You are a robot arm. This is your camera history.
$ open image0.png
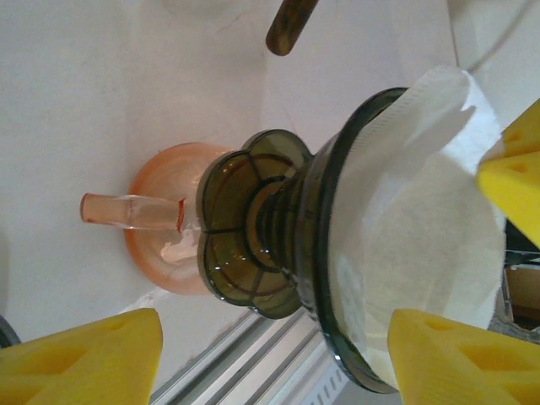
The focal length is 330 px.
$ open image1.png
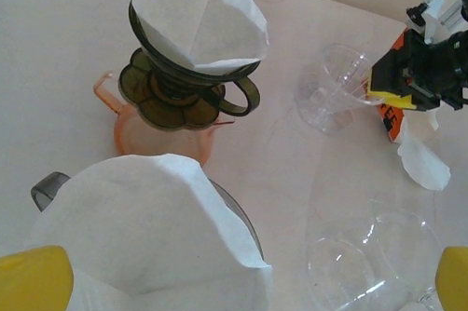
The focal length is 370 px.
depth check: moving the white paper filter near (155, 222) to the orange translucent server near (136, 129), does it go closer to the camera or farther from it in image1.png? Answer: Farther.
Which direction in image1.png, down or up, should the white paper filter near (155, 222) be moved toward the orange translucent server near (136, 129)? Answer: Up.
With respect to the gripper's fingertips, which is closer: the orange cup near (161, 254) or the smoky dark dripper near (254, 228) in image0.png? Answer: The smoky dark dripper.
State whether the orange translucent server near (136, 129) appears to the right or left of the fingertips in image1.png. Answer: Left.
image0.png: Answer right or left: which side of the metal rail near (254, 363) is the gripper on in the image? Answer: Right.
